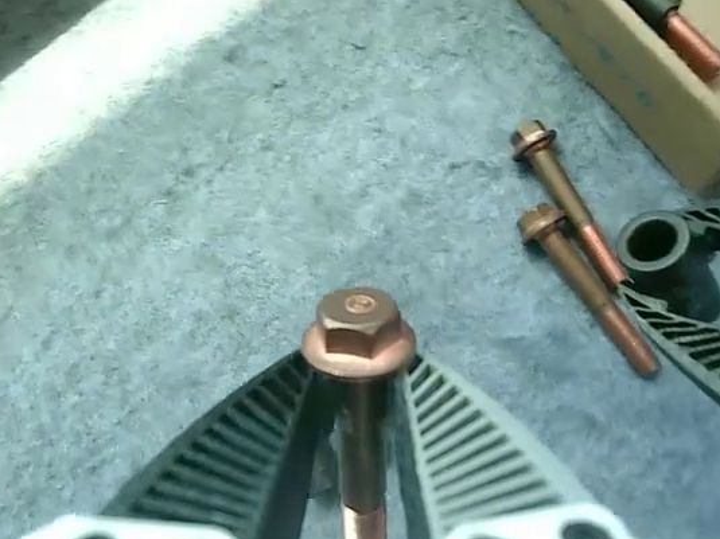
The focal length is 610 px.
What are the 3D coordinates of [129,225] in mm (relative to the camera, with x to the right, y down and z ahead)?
(-108, -21, 290)

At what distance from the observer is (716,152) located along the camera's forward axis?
0.207 metres

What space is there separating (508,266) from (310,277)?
0.278ft

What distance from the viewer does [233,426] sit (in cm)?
10.0

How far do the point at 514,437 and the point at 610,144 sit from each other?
0.194 meters

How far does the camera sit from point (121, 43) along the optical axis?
31.5 cm

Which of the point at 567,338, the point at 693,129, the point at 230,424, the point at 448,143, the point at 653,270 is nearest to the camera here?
the point at 230,424

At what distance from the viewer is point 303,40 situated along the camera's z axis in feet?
0.960

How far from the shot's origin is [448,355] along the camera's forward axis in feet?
0.809

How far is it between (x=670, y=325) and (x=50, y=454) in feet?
0.830

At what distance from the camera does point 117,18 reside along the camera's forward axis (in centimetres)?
31.8

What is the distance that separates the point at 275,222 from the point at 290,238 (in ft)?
0.035

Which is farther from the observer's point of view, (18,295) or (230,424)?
(18,295)

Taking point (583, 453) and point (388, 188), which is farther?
point (388, 188)

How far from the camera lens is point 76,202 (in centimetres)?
29.9

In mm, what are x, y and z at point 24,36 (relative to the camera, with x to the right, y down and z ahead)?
(-179, -125, 329)

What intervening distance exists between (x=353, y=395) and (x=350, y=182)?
0.549 ft

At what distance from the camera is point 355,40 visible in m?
0.286

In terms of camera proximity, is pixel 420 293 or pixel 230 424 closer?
pixel 230 424

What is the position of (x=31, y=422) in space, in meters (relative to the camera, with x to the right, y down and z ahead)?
(-0.146, 0.068, 0.277)

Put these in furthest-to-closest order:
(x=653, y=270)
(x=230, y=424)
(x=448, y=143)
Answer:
1. (x=448, y=143)
2. (x=653, y=270)
3. (x=230, y=424)

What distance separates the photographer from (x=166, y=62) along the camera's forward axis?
306mm

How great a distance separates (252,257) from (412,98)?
4.02 inches
